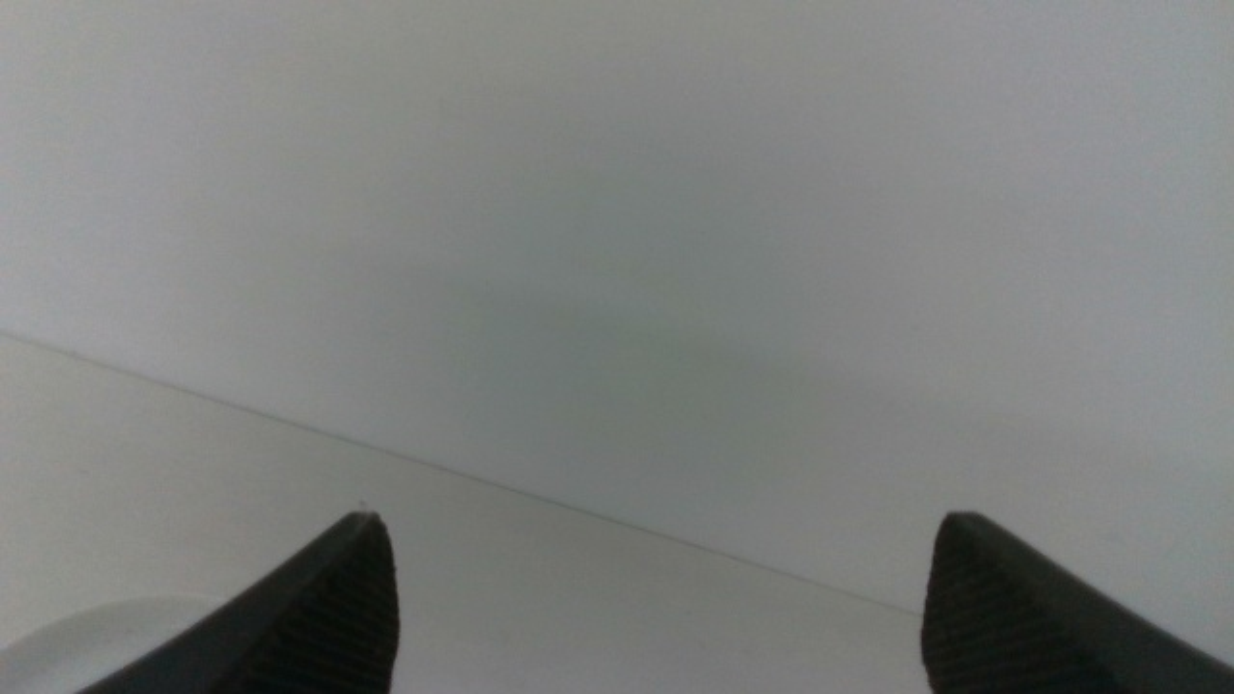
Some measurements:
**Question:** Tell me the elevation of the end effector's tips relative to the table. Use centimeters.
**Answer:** 35.9 centimetres

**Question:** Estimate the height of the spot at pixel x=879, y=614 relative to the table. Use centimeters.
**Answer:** 0.0 centimetres

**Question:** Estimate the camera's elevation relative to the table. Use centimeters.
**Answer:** 44.4 centimetres

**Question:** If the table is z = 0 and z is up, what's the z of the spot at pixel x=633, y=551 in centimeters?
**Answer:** 0.0 centimetres

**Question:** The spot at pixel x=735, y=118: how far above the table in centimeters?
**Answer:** 32.0 centimetres

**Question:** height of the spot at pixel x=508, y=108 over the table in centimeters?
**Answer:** 29.4 centimetres

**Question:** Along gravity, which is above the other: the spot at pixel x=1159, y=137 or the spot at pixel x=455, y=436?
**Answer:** the spot at pixel x=1159, y=137

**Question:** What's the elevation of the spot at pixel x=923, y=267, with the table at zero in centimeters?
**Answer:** 25.9 centimetres

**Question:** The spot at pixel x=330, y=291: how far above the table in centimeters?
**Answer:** 13.0 centimetres

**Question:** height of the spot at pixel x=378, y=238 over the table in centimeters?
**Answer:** 18.3 centimetres

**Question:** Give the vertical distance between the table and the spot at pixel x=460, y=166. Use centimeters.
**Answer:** 25.0 centimetres

